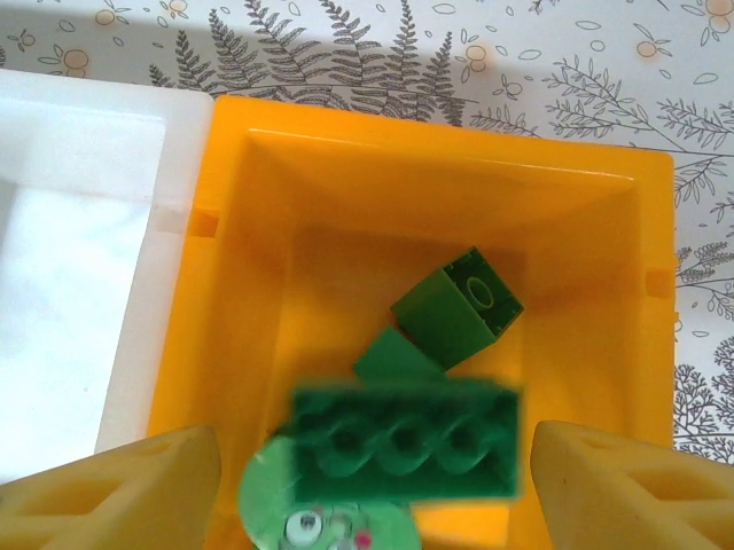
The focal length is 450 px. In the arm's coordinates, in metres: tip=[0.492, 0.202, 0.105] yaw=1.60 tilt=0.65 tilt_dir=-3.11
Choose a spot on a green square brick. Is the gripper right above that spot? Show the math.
Green square brick: pixel (391, 358)
Going straight down, the gripper lands at: (374, 410)
Gap right in the picture ≈ 0.007 m
Gap up in the picture ≈ 0.019 m
Picture right, in the arm's axes = (cos(yaw), sin(yaw)) = (cos(1.60), sin(1.60)) = (-0.029, 1.000)
Picture up, in the arm's axes = (-sin(yaw), cos(yaw)) = (-1.000, -0.029)
Move = gap right * picture right + gap up * picture up = 0.007 * (-0.029, 1.000) + 0.019 * (-1.000, -0.029) = (-0.019, 0.006) m
Goal = tip + move = (0.492, 0.202) + (-0.019, 0.006) = (0.473, 0.208) m
Distance to move = sqrt((-0.019)^2 + 0.006^2) = 0.01992 m
Lined up (within 0.02 m)? 0.01992 < 0.02, so yes
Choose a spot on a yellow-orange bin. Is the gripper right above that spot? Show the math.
Yellow-orange bin: pixel (327, 211)
Going straight down, the gripper lands at: (374, 410)
Gap right in the picture ≈ -0.015 m
Gap up in the picture ≈ 0.070 m
Picture right, in the arm's axes = (cos(yaw), sin(yaw)) = (cos(1.60), sin(1.60)) = (-0.029, 1.000)
Picture up, in the arm's axes = (-sin(yaw), cos(yaw)) = (-1.000, -0.029)
Move = gap right * picture right + gap up * picture up = -0.015 * (-0.029, 1.000) + 0.070 * (-1.000, -0.029) = (-0.070, -0.017) m
Goal = tip + move = (0.492, 0.202) + (-0.070, -0.017) = (0.422, 0.185) m
Distance to move = sqrt((-0.070)^2 + (-0.017)^2) = 0.072 m
Lined up (within 0.02 m)? 0.072 >= 0.02, so no
